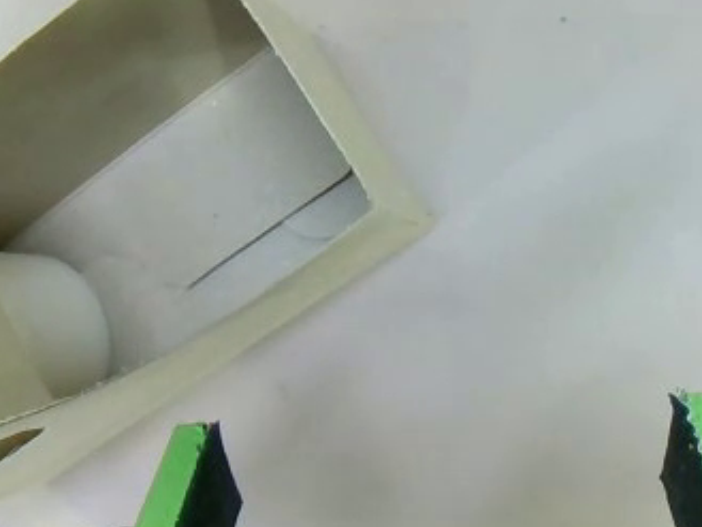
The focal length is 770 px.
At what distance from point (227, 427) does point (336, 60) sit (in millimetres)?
131

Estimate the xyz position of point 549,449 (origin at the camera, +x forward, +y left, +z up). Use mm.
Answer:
(235, -62, -59)

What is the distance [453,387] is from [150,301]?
11.1cm

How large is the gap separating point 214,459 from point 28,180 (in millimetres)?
152

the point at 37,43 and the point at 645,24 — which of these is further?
the point at 645,24

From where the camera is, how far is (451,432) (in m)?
0.243

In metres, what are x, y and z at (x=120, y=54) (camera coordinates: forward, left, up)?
(0.208, 0.066, 0.058)

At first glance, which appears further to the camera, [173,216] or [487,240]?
[173,216]

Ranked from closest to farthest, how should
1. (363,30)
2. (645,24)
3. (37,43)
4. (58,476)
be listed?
(37,43), (645,24), (363,30), (58,476)

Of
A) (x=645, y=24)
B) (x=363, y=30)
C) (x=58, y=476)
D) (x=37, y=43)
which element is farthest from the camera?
(x=58, y=476)

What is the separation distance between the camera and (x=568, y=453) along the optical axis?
23.4 cm

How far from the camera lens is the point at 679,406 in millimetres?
126

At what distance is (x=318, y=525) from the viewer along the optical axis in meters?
0.254

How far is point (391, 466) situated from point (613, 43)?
156 millimetres

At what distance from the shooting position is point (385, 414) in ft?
0.816

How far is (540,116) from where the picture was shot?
0.238m

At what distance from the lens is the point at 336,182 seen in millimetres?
254

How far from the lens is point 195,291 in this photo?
0.267 meters

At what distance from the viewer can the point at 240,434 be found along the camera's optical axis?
262mm

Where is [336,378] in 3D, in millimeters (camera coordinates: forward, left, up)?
(253, 5, -38)

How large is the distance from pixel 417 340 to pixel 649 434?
0.080 meters

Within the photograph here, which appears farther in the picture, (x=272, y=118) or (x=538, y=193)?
(x=272, y=118)
